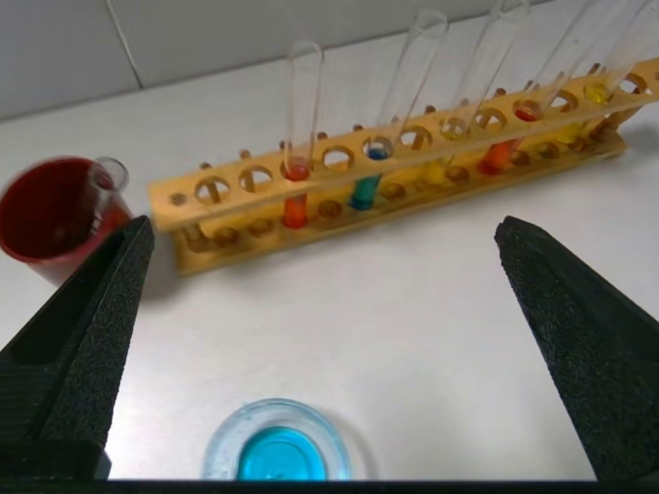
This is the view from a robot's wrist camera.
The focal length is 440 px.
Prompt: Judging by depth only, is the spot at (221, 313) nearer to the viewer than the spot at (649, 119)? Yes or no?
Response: yes

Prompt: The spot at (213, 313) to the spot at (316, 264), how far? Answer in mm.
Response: 92mm

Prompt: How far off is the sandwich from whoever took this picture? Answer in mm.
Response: can't see any sandwich

